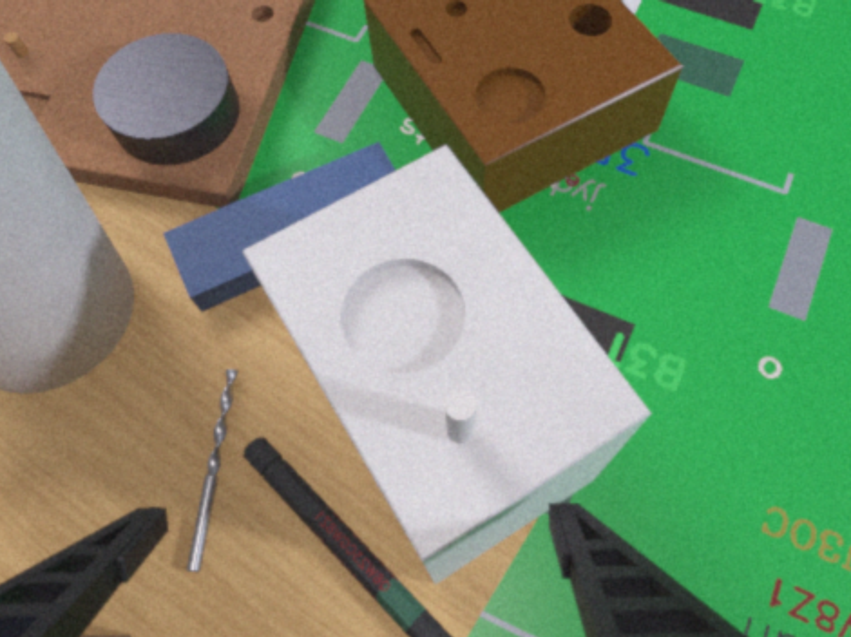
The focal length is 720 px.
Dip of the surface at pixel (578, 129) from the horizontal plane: 89 degrees
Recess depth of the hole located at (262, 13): 0.006 m
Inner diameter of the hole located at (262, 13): 0.009 m
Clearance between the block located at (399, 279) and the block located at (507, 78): 0.025 m
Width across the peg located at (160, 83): 0.047 m
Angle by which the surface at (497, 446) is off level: 0 degrees
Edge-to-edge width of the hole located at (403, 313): 0.029 m
